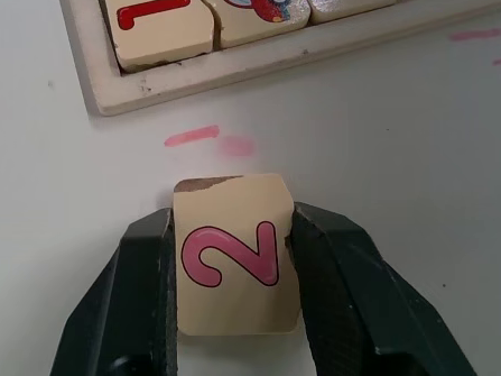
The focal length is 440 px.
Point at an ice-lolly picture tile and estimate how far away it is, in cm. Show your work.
Pixel: (160, 21)
Edges: (109, 23), (201, 0)
Size in pixels = sqrt((201 - 109)**2 + (23 - 0)**2) = 95 px
Real size ~ 2.7 cm
Depth = focal length * real size / size in pixels = 440 * 2.7 / 95 = 12.5 cm
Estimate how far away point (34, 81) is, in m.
0.122
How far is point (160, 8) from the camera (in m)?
0.125
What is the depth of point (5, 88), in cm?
12.1
